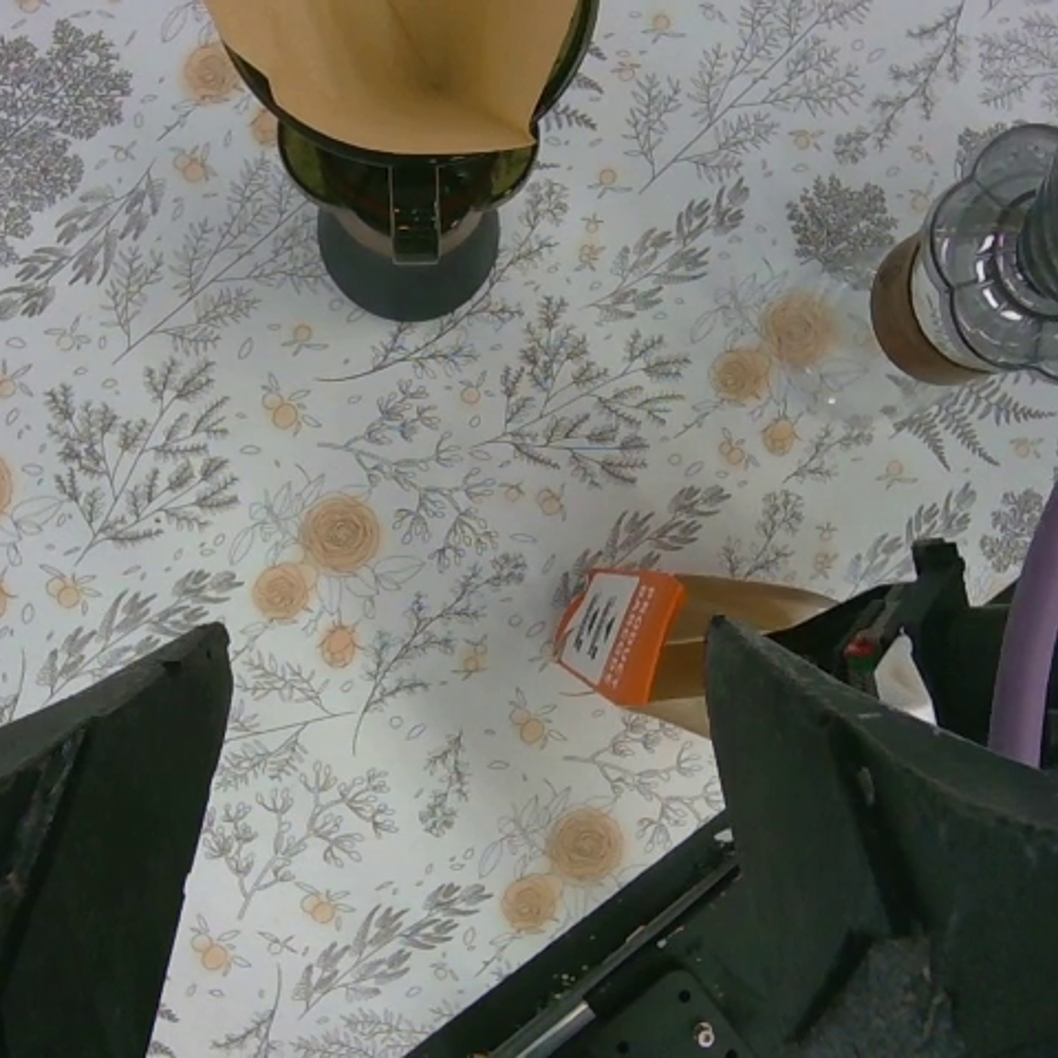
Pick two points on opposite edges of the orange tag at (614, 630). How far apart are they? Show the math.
Actual size ≈ 4.9 cm
Edges: (595, 691), (634, 572)
Size in the image = √((634 − 595)² + (691 − 572)²) = 125 px
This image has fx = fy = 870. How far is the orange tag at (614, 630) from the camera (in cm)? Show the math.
Distance = focal length × actual size ÷ size in the image = 870 × 4.9 ÷ 125 = 34.1 cm
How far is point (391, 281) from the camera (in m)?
0.398
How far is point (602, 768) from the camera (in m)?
0.444
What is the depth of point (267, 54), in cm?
21.0
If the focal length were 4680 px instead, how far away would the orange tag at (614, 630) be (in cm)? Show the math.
Distance = focal length × actual size ÷ size in the image = 4680 × 4.9 ÷ 125 = 183.5 cm
